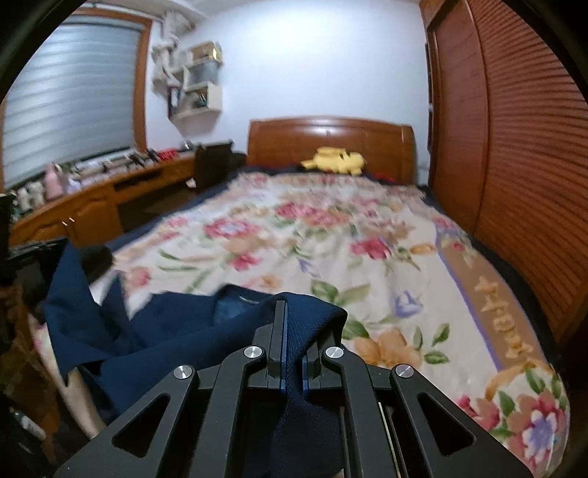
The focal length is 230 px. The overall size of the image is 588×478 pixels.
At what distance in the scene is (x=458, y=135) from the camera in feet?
2.776

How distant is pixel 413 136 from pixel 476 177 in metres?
1.149

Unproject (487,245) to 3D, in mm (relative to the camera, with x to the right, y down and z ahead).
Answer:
(745, -2, 636)

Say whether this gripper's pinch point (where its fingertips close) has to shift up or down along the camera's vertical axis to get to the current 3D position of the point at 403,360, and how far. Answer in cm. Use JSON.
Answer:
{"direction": "down", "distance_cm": 12.8}

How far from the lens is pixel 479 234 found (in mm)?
702

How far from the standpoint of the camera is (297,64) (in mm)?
1611

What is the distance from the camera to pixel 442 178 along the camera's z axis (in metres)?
1.094

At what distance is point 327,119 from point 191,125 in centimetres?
140.5

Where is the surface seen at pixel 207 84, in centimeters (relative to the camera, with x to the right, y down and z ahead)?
(-80.3, -152.6, 166.3)

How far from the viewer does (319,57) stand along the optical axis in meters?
1.544

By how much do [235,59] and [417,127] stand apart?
186.4 cm

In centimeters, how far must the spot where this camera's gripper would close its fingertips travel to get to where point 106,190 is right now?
155.1

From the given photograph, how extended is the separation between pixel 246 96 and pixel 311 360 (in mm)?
2312

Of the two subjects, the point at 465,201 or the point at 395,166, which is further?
the point at 395,166

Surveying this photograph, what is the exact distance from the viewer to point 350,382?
6.3cm

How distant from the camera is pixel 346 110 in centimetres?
169.6

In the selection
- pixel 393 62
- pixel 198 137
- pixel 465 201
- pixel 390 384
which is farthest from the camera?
pixel 198 137

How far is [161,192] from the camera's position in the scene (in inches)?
63.29

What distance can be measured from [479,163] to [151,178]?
2031mm

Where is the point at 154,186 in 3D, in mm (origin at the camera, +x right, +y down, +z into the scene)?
(-1063, -457, 1492)

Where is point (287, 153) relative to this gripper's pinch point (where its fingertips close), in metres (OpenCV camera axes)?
(-0.042, -0.837, 1.762)

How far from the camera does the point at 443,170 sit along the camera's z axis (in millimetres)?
1082

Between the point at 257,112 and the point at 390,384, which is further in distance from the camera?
the point at 257,112

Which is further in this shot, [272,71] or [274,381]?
[272,71]

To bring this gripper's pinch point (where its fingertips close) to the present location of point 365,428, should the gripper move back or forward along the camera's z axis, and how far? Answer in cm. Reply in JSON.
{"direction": "back", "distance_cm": 8.5}

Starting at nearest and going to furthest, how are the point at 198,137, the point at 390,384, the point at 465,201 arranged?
1. the point at 390,384
2. the point at 465,201
3. the point at 198,137

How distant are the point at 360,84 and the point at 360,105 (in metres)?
0.214
